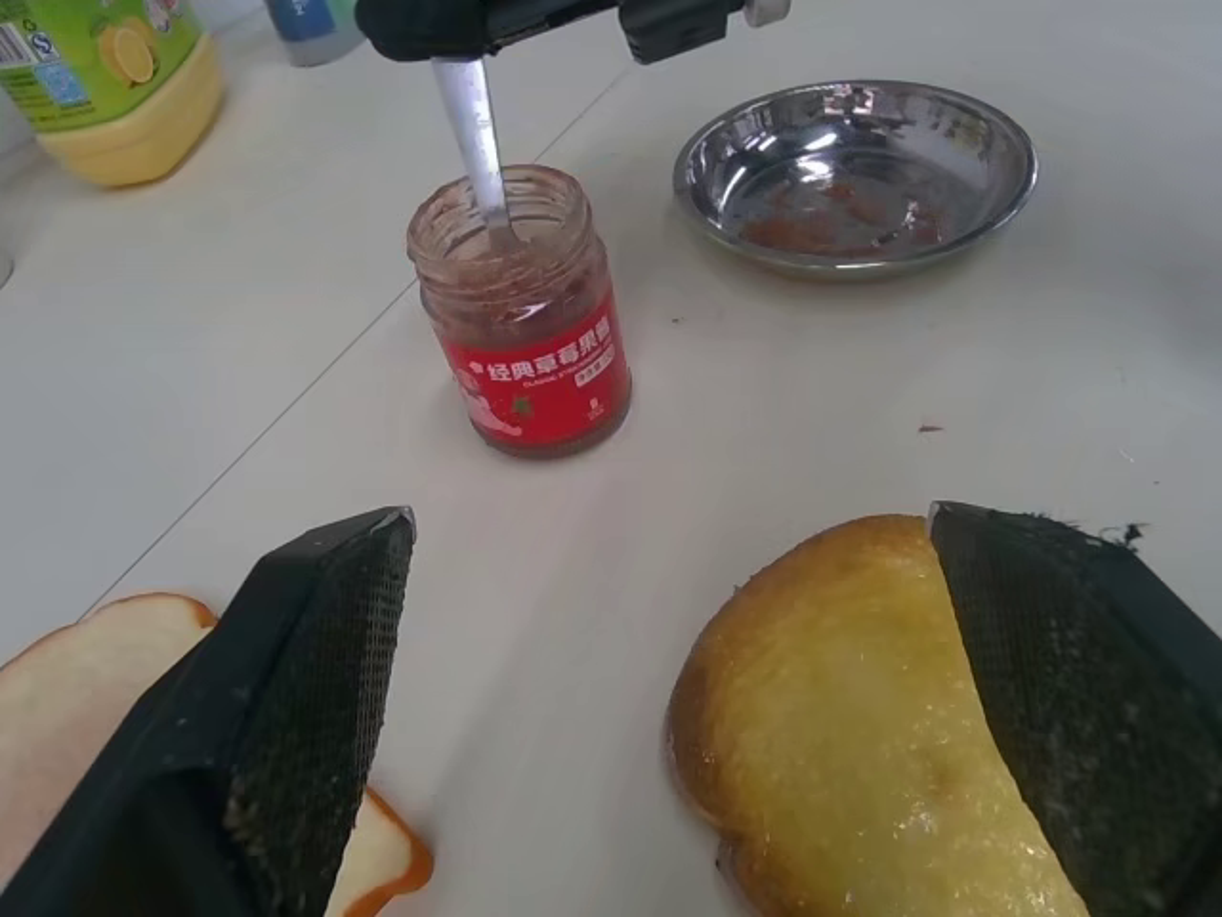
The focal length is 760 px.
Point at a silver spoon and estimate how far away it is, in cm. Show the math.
Position in the image: (474, 153)
Edge pixels: (456, 60), (503, 247)
Span in pixels = √((503 − 456)² + (247 − 60)²) = 193 px
Physical span ≈ 5.2 cm
Depth = focal length × physical span / span in pixels = 760 × 5.2 / 193 = 20.5 cm
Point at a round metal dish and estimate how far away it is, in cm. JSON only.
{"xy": [860, 161], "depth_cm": 33.2}
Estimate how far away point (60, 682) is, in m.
0.208
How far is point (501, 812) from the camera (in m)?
0.181
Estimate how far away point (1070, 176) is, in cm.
31.0
